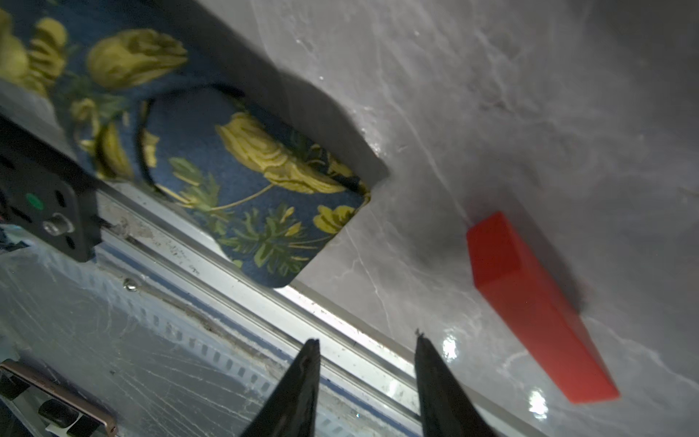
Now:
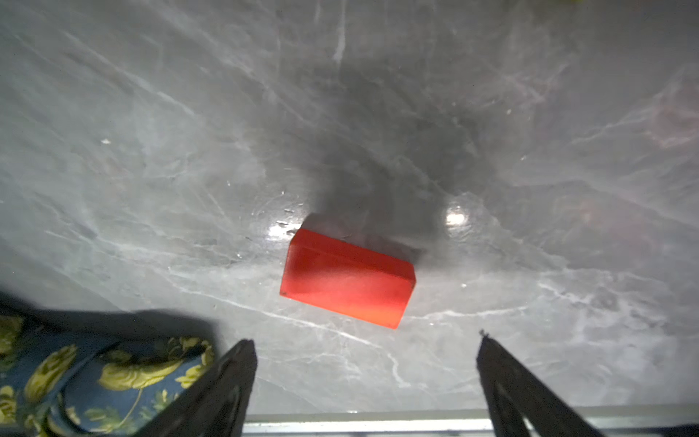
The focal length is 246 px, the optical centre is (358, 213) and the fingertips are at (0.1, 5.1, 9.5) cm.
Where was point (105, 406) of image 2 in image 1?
[207, 171]
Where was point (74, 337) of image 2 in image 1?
[175, 31]
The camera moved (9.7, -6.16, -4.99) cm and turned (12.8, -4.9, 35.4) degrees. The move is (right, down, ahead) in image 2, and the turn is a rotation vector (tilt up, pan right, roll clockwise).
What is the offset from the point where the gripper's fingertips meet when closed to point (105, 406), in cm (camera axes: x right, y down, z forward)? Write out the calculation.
In image 1: (207, 171)
Lens distortion: small
Corrected for the turn = (207, 171) rotated by (-12.8, 4.9, -35.4) degrees = (250, 311)
Parallax in x = 250 - 105 = 145 px
Pixels from centre = 250 - 358 = -108 px
Depth = (focal length * move right - pixels from centre * move ahead) / parallax = (246 * 9.7 - (-108) * (-4.99)) / 145 = (2386.2 - 538.92) / 145 = 1847.28 / 145 = 12.7 cm
Right of the camera: about -13.1 cm
Down from the camera: about 9.2 cm
From the fingertips = (right, down, depth) - fingertips = (-13.1, 9.2, 12.7) - (0.1, 5.1, 9.5) = (-13.2, 4.1, 3.2) cm
Is that point where the fingertips would close? no
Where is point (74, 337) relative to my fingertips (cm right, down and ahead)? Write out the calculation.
In image 1: (175, 31)
Lens distortion: small, but non-square pixels can throw off triangulation
Depth by eye: about 14.6 cm
Right of the camera: about -16.9 cm
Down from the camera: about 6.8 cm
From the fingertips = (right, down, depth) - fingertips = (-16.9, 6.8, 14.6) - (0.1, 5.1, 9.5) = (-17.0, 1.7, 5.1) cm
Is that point where the fingertips would close? no
